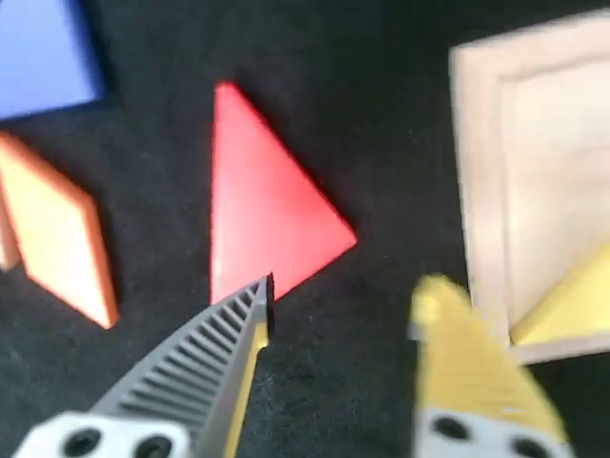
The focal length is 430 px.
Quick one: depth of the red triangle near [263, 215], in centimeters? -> 14.5
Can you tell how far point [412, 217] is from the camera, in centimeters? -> 15.0
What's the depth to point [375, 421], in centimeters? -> 18.7
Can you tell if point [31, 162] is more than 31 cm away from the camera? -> No.
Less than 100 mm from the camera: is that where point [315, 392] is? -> No.
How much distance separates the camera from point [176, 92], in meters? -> 0.135
